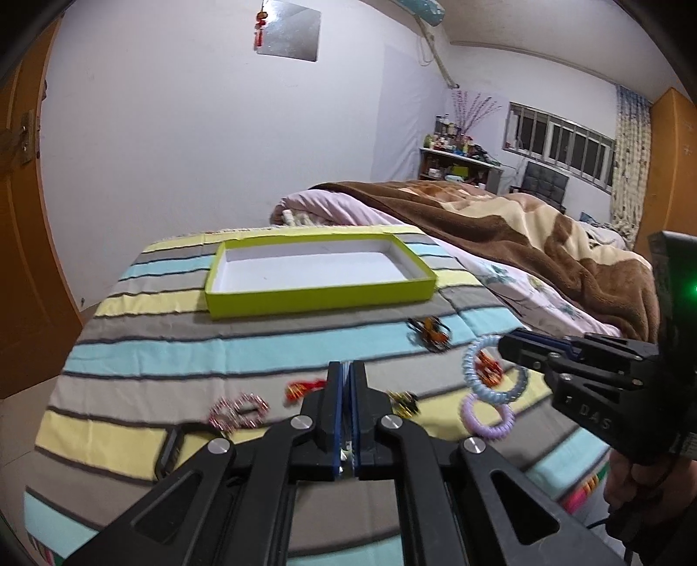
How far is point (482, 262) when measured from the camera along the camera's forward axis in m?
0.56

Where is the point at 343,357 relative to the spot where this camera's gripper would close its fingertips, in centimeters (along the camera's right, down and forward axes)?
(-0.1, 2.0, 12.0)

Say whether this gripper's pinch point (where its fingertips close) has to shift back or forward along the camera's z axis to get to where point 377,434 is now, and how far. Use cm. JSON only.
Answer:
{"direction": "back", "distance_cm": 5.6}

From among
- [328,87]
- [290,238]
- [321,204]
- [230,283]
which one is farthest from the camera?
[328,87]

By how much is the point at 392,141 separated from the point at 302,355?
6.978ft

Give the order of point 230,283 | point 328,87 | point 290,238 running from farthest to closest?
point 328,87 → point 290,238 → point 230,283

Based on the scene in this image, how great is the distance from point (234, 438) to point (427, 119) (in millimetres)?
2728

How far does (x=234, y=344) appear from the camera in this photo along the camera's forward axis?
0.816 ft

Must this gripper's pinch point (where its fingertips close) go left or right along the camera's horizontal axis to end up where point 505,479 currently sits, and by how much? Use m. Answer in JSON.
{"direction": "right", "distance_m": 0.042}

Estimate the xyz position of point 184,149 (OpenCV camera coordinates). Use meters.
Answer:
(-0.732, -0.685, 0.929)

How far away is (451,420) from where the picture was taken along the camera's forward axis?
19.6 cm

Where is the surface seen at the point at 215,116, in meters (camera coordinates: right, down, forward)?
(-0.609, -0.867, 0.943)

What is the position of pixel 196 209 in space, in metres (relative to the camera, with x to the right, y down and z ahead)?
(-0.728, -0.442, 1.125)

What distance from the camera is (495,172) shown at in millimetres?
1948

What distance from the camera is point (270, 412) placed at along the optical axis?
0.19 m

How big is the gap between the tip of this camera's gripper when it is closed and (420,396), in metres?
0.12

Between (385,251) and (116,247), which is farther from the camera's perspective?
(116,247)

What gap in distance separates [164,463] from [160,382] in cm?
9.0

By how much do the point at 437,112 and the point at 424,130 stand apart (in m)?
0.33

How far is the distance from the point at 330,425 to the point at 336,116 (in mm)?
1792

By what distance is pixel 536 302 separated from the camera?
472 mm

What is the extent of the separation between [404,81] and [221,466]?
2.43 m

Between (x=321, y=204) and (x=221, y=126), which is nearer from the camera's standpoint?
(x=321, y=204)

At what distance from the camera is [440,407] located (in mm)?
208

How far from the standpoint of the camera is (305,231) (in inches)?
19.39

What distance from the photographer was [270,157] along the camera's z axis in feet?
4.18
